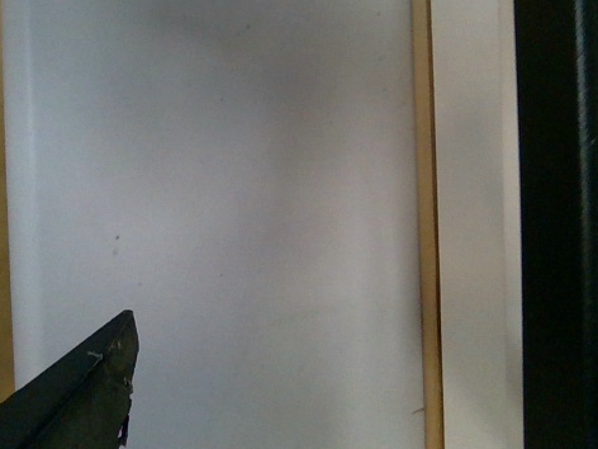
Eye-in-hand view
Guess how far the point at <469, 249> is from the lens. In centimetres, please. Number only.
24.6
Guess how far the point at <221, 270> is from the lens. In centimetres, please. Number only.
22.5
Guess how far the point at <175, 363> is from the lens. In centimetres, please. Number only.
21.6
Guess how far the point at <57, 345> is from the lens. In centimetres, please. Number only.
19.3
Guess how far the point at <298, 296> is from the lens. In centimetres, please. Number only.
24.3
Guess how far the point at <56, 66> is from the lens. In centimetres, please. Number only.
19.4
